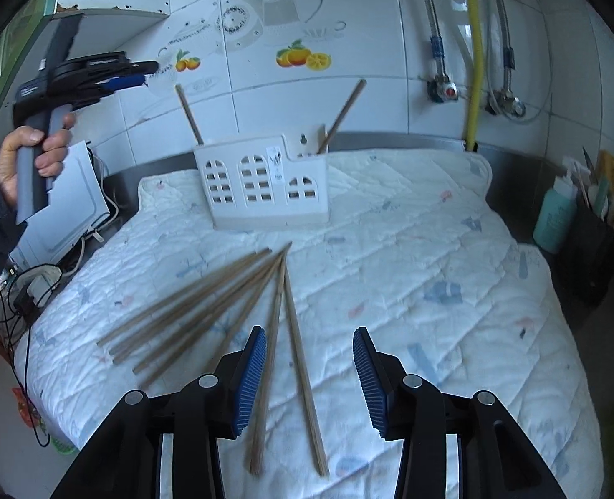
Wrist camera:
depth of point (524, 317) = 19 cm.
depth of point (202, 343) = 22 cm.
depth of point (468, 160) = 38 cm.
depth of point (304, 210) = 36 cm.
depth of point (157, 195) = 55 cm.
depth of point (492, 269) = 25 cm.
